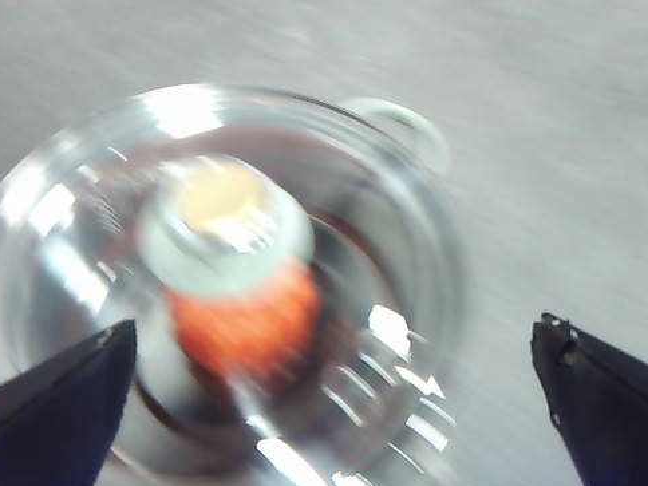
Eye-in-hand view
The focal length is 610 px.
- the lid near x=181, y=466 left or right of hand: left
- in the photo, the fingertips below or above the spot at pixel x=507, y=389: above
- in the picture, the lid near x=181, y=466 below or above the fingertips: below
